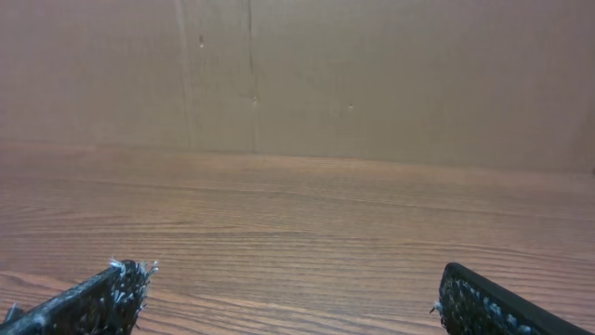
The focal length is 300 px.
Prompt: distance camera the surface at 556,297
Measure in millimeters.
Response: Around 313 mm.

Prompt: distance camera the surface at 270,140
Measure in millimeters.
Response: Around 641 mm.

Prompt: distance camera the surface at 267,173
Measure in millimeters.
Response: Around 571 mm.

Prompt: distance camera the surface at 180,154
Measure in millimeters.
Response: Around 655 mm.

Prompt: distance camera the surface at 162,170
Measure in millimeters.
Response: Around 578 mm.

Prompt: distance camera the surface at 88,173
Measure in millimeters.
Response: Around 566 mm.

